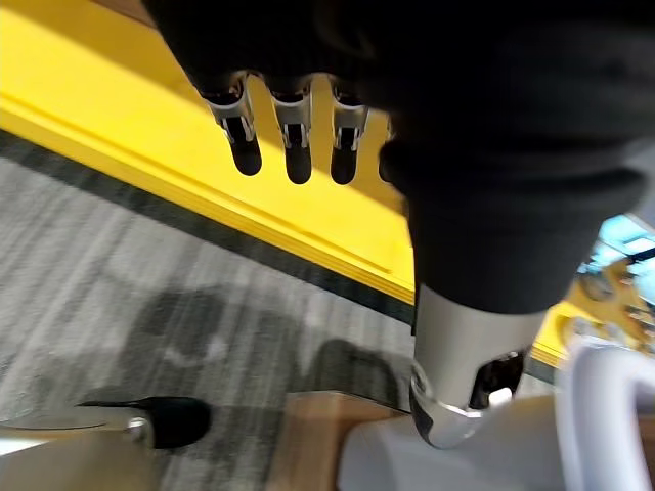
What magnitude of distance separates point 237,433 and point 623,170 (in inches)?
22.21

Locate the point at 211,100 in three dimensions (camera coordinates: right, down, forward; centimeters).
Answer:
(-4.7, -5.8, 11.7)

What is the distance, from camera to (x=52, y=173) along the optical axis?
51.1 cm

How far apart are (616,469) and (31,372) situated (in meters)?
0.611

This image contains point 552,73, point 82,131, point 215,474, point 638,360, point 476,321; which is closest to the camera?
point 552,73

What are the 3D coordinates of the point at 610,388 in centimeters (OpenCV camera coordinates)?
(16.5, 8.0, 18.6)

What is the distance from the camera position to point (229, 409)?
496 millimetres

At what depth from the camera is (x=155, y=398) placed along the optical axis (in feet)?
1.476

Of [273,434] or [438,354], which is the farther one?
[273,434]

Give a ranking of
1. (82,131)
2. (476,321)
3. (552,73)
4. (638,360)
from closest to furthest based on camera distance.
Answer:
(552,73), (476,321), (638,360), (82,131)

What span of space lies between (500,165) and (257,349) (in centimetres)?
55.1

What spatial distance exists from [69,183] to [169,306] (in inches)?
10.45

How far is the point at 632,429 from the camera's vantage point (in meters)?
0.175

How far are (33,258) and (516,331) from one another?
2.051 ft

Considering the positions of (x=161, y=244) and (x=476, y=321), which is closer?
(x=476, y=321)

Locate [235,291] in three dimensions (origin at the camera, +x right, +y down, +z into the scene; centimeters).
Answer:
(-18.5, 6.6, 56.8)

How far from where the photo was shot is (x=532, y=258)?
60mm

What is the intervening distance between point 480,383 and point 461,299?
2.1 cm

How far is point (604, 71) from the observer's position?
43mm

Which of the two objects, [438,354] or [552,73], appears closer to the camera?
[552,73]

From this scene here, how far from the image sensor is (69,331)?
0.446 metres

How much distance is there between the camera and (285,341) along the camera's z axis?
22.37 inches

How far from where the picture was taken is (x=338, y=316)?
63.2cm
